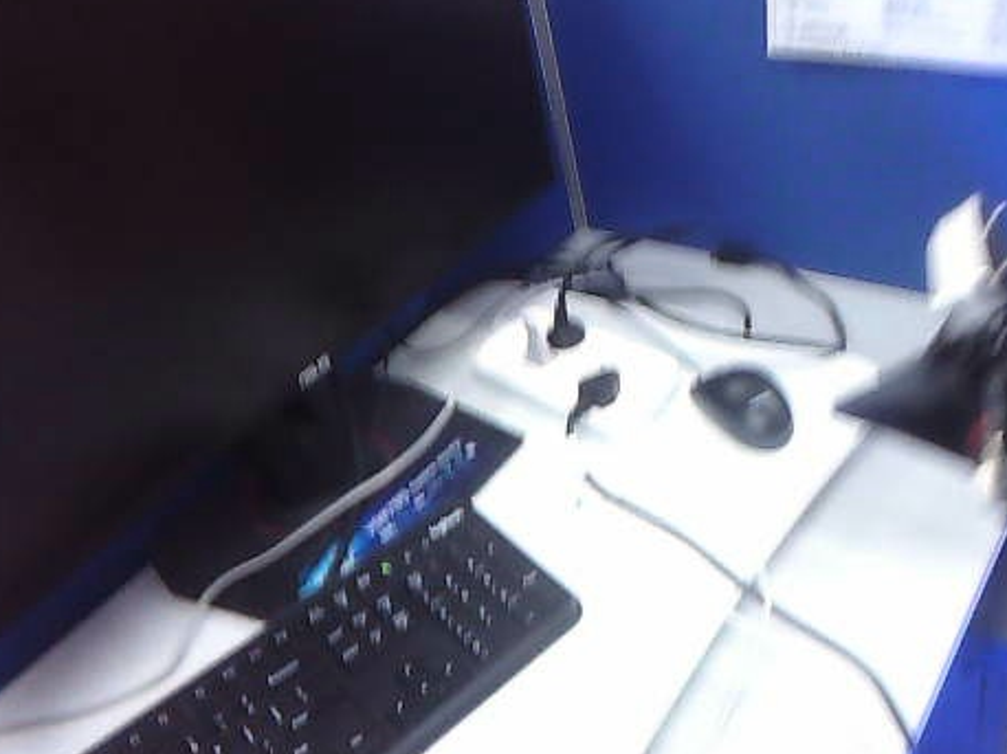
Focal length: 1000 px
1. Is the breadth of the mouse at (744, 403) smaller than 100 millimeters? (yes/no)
Yes
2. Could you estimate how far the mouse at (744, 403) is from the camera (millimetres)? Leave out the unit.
799
